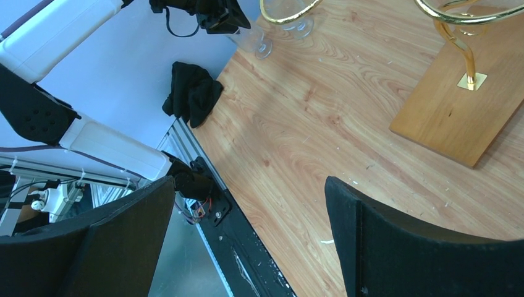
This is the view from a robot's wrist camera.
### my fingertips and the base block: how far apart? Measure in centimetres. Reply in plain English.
35.0 centimeters.

